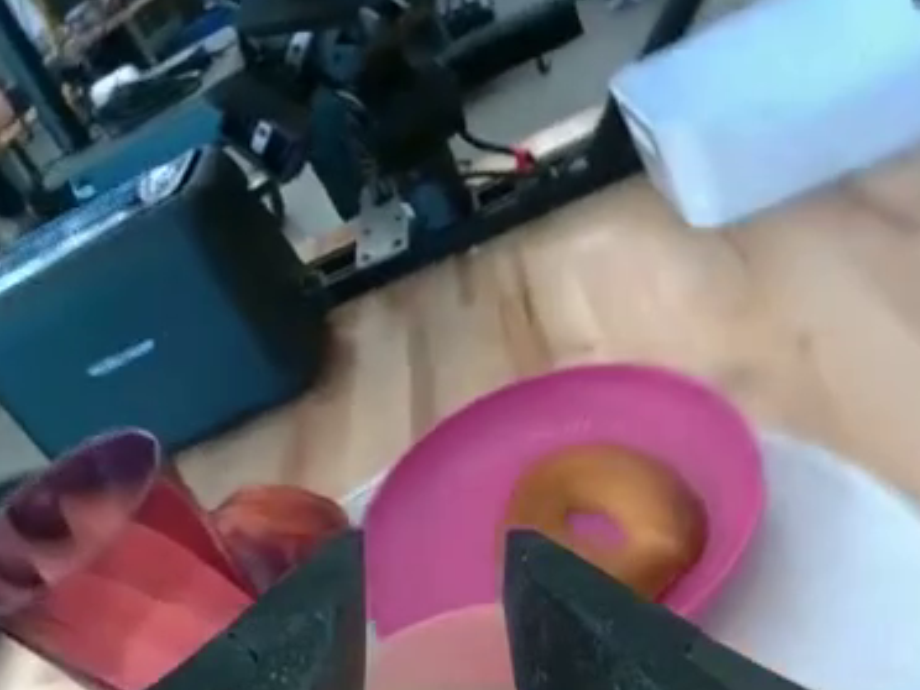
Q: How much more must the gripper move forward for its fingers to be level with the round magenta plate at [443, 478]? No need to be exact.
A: 31 cm
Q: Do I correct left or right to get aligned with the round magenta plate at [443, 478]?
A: right
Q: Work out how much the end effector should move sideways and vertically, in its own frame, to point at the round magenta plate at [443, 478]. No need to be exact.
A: right 3 cm / down 13 cm
